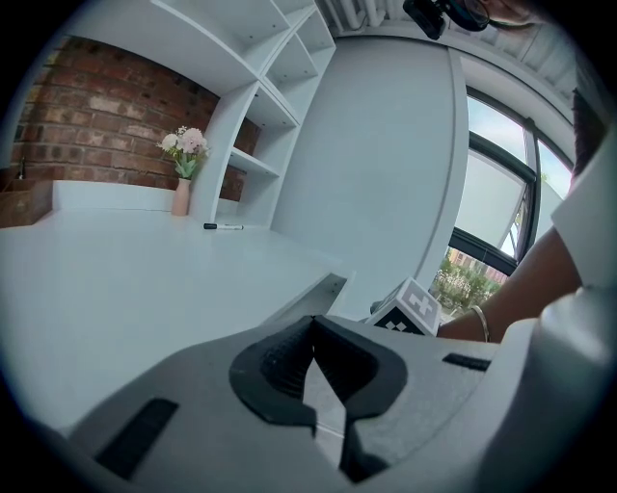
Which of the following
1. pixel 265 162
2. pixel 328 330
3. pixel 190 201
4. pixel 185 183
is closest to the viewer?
pixel 328 330

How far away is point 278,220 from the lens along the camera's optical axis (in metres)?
0.985

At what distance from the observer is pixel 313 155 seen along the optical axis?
845 millimetres

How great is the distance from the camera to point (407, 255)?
703 millimetres

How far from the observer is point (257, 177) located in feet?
2.112

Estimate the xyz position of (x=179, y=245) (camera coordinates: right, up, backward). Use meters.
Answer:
(-0.275, 0.002, -0.247)

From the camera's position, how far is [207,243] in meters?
0.309

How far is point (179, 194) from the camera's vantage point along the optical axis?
0.392 metres

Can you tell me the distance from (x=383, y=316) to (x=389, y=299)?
22 millimetres

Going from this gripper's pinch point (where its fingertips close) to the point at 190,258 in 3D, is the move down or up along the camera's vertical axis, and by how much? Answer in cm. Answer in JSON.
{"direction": "up", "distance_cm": 3.0}

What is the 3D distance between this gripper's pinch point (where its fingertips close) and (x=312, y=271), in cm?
26.6

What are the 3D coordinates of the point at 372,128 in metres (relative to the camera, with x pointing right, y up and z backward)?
(0.372, 0.701, -0.689)

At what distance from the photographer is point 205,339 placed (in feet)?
0.365

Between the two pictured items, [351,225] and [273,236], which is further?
[351,225]

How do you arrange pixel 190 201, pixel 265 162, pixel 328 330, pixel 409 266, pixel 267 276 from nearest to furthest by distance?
pixel 328 330 < pixel 267 276 < pixel 190 201 < pixel 265 162 < pixel 409 266

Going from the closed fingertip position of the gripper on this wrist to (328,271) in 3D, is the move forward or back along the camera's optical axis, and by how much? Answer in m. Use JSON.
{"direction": "forward", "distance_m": 0.302}

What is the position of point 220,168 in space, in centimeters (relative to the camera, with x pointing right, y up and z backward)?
(-26.9, 23.4, -36.6)

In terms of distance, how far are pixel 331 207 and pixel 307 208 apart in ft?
0.507

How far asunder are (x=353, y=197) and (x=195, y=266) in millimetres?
779

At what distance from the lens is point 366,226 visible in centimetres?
76.6

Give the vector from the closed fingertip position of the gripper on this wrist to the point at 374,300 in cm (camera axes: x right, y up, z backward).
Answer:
(37.1, -27.1, -67.6)

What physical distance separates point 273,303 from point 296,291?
2.47 inches

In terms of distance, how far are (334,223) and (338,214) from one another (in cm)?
6.2

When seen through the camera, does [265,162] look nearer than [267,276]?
No

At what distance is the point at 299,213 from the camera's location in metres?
0.916

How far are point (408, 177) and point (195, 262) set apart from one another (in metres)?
0.944

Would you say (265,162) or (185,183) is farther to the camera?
(265,162)
